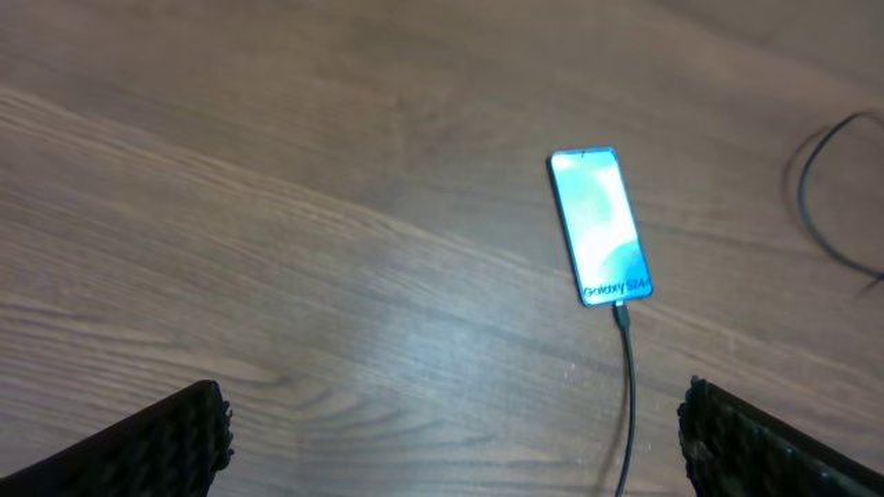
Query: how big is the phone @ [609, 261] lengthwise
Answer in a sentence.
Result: The longest side of the phone @ [609, 261] is approximately 15.6 cm.
